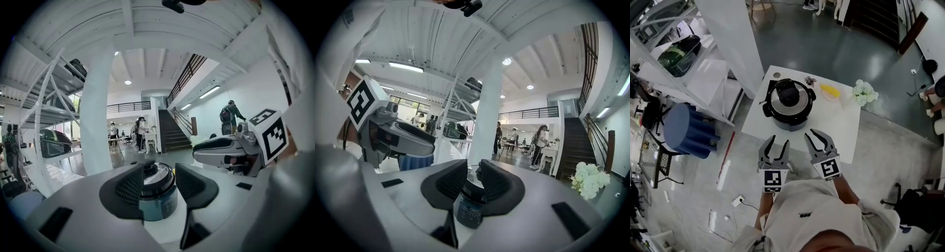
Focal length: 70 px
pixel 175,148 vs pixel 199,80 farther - pixel 175,148
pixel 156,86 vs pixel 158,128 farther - pixel 156,86
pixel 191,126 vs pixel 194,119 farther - pixel 191,126
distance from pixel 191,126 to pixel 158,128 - 1.65 m
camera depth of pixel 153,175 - 0.29 m
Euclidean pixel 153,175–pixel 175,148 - 2.81 m
